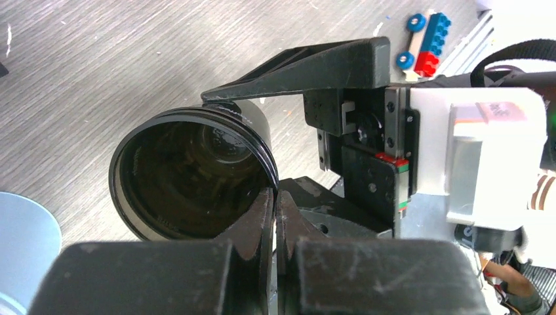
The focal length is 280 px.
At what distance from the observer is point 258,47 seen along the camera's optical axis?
1.131ft

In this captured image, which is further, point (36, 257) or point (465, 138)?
point (36, 257)

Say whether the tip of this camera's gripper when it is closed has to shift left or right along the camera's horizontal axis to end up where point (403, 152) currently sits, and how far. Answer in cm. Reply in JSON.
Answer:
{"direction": "right", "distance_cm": 7.2}

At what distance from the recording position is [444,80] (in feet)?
0.68

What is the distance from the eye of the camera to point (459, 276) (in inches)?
1.23

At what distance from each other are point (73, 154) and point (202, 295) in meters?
0.30

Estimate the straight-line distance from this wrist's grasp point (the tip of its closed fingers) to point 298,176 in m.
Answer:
0.28

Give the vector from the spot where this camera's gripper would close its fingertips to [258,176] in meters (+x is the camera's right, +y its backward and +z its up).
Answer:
(-0.011, -0.044, 0.006)

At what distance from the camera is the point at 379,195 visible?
0.548ft

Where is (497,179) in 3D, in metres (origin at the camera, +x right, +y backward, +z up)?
(0.075, -0.096, -0.007)

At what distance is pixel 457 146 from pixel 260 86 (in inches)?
4.38

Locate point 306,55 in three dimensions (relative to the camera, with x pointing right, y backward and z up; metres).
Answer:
(0.019, -0.192, 0.070)

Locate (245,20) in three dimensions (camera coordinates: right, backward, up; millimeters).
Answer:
(-38, -328, 162)

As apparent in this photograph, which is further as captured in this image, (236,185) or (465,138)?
(236,185)

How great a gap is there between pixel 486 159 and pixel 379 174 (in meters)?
0.07

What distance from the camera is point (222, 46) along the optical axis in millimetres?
321

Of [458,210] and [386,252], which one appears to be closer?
[386,252]

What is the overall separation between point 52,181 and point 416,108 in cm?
31.1

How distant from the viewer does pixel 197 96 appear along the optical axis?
1.045ft

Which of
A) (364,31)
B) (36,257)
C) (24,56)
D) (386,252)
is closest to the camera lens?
(386,252)

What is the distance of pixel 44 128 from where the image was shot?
0.25 m

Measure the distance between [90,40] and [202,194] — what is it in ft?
0.63

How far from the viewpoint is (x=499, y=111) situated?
0.327 feet

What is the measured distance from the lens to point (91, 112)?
0.879 ft

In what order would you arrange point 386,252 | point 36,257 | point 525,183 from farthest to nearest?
point 36,257 → point 525,183 → point 386,252

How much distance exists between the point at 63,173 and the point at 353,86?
276 millimetres

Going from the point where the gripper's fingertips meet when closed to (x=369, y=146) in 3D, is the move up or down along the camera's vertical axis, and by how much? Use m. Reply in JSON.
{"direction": "up", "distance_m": 0.026}
